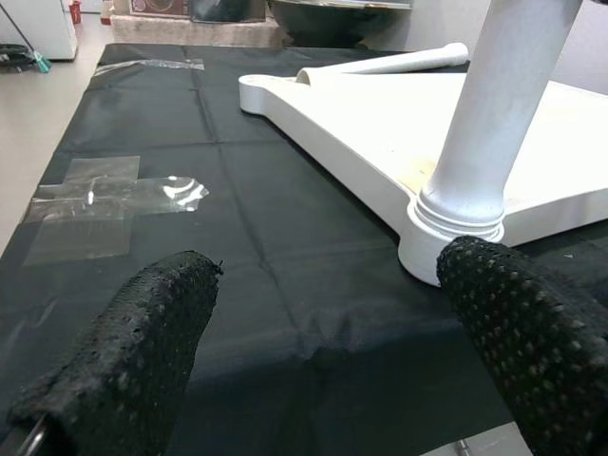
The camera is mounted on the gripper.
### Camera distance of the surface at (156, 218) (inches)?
Approx. 9.6 in.

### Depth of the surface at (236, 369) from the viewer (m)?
Approx. 0.166 m.

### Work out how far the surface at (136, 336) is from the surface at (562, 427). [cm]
Approx. 7.0 cm.

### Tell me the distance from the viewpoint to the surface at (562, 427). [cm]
Approx. 6.1 cm.

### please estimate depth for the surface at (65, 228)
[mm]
Approx. 227 mm.

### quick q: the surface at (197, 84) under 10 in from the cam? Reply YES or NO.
NO.

